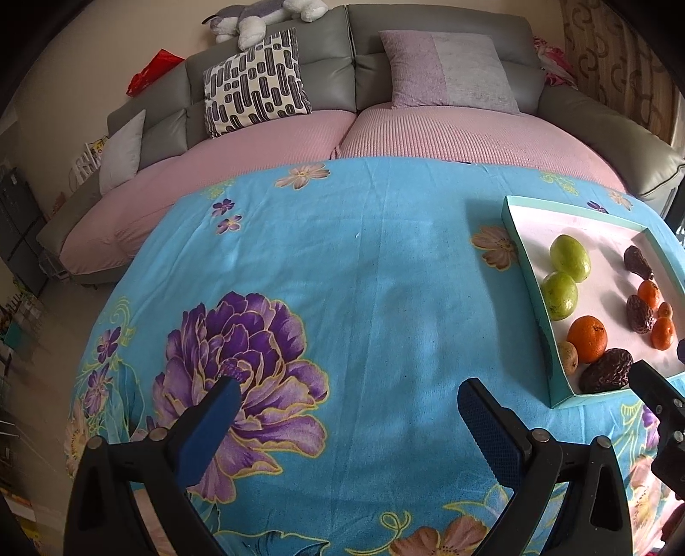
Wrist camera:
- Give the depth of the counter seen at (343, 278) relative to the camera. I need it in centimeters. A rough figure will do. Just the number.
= 24
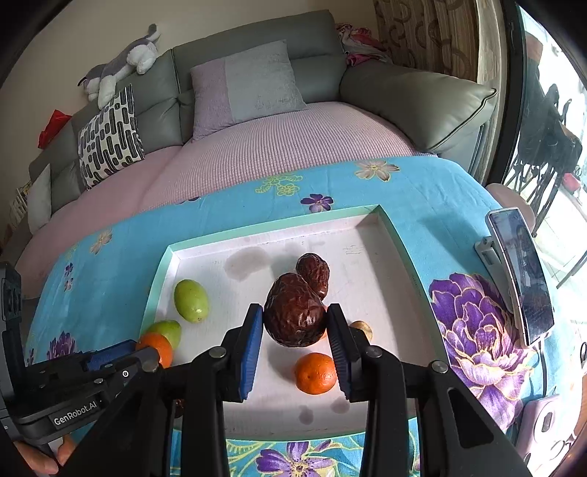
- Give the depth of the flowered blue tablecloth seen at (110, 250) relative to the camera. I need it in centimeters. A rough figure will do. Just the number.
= 36
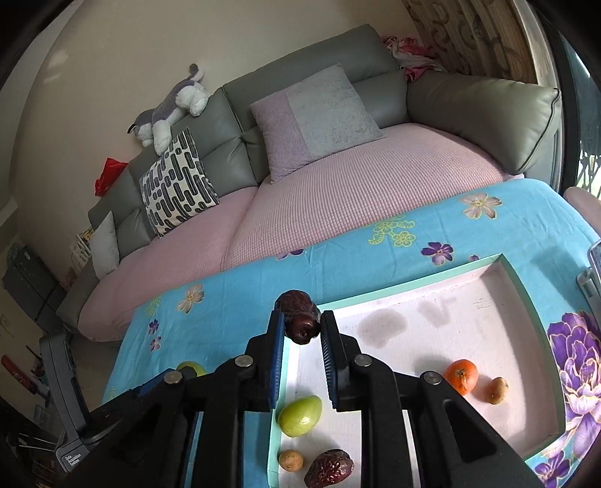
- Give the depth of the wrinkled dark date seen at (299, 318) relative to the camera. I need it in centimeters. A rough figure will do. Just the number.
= 12
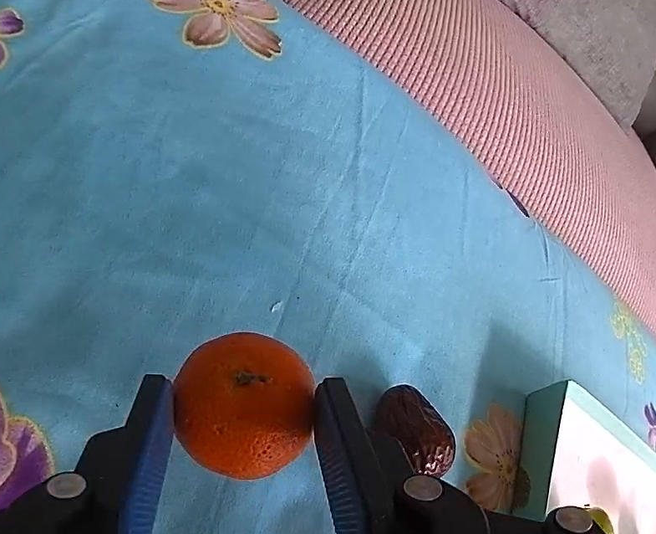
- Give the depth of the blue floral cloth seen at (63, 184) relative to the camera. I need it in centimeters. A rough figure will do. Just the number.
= 18
